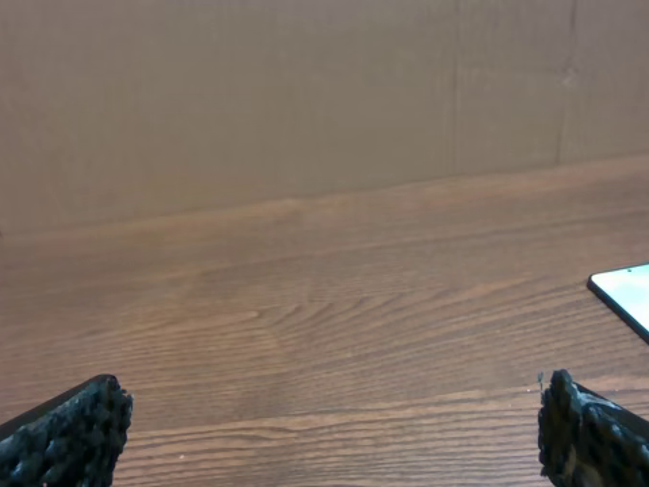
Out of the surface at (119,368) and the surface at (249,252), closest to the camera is the surface at (119,368).
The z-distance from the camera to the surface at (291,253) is 49 cm.
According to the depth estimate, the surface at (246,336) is 38 cm from the camera.
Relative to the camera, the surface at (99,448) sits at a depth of 9 cm.
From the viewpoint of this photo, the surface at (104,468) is 9 cm away.
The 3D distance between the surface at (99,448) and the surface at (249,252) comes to 43 cm.
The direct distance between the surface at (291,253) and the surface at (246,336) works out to 14 cm.
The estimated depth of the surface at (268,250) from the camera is 50 cm.
